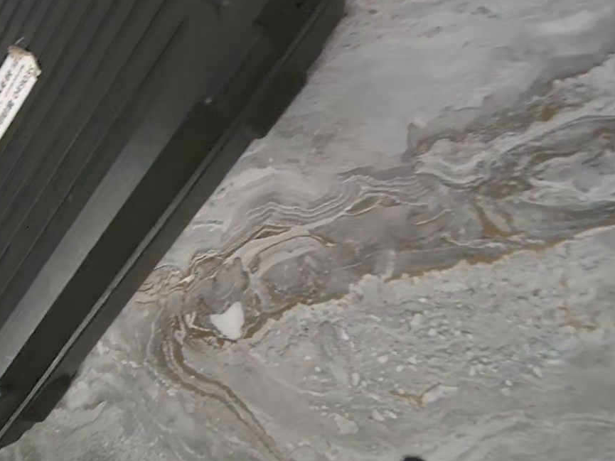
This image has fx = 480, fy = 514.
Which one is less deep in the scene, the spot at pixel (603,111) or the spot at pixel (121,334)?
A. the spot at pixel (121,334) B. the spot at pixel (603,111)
B
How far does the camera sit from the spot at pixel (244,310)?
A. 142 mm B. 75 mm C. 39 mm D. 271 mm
D
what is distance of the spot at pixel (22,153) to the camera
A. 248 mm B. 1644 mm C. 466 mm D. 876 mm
A
